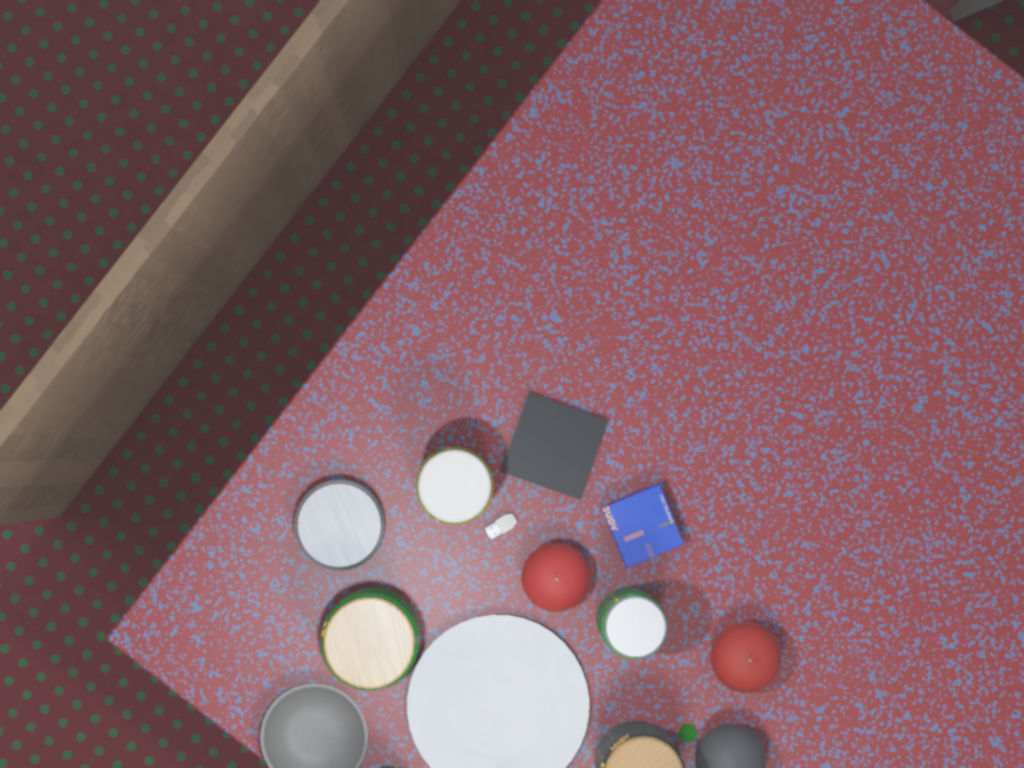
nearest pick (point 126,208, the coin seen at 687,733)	the coin seen at 687,733
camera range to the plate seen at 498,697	2.81 m
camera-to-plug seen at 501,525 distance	2.81 m
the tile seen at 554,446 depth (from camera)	2.81 m
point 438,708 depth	2.81 m
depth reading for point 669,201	2.83 m
